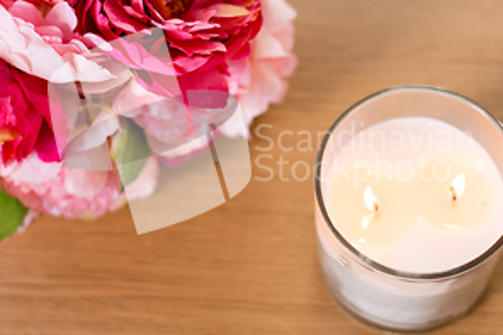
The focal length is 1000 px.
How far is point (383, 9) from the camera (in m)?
0.504
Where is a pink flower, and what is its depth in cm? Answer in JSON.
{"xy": [179, 17], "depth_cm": 39.4}
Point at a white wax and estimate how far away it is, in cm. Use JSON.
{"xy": [417, 196], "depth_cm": 42.6}
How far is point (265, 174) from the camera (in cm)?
47.1
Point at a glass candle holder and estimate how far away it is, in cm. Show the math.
Pixel: (415, 206)
Edge pixels: (388, 330), (439, 89)
Span in the image = √((439 - 388)² + (330 - 89)²) = 246 px
Real span ≈ 10.4 cm
Distance from the camera = focal length × real span / span in the image = 1000 × 10.4 / 246 = 42.3 cm
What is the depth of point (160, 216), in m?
0.464
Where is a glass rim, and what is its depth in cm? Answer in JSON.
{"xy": [395, 271], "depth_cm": 37.6}
